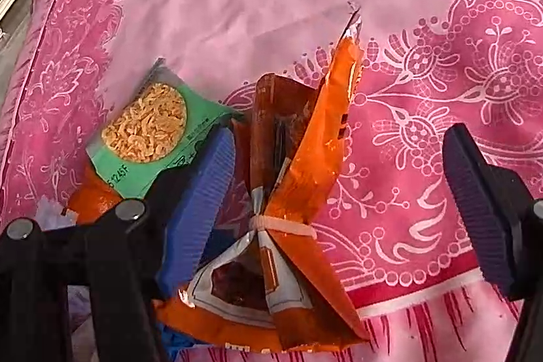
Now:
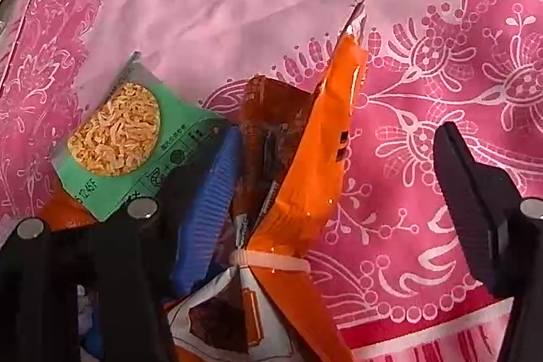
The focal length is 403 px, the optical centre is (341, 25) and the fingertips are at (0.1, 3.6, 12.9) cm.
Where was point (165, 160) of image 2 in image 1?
[190, 149]
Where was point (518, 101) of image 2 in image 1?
[495, 99]
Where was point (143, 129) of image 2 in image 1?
[171, 122]
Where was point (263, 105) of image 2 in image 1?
[275, 98]
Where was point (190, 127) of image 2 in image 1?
[212, 120]
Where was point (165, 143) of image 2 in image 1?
[190, 134]
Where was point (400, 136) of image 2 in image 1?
[393, 128]
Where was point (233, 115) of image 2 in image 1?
[249, 112]
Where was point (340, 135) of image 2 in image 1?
[341, 117]
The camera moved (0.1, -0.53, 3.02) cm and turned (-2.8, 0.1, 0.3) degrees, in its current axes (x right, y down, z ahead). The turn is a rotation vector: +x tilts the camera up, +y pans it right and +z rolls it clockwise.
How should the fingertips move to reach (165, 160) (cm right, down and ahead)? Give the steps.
Match in image 1: (190, 149)
Lens distortion: too large to triangulate
Depth ≈ 15.1 cm
Right of the camera ≈ -7.4 cm
Down from the camera ≈ 5.7 cm
Offset = (right, down, depth) - fingertips = (-7.4, 5.7, 15.1) - (0.1, 3.6, 12.9) = (-7.5, 2.1, 2.2) cm
Between the fingers? no
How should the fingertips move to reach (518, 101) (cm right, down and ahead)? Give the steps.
Match in image 1: (495, 99)
Lens distortion: too large to triangulate
Depth ≈ 14.6 cm
Right of the camera ≈ 7.0 cm
Down from the camera ≈ 3.0 cm
Offset = (right, down, depth) - fingertips = (7.0, 3.0, 14.6) - (0.1, 3.6, 12.9) = (6.9, -0.6, 1.7) cm
Between the fingers? no
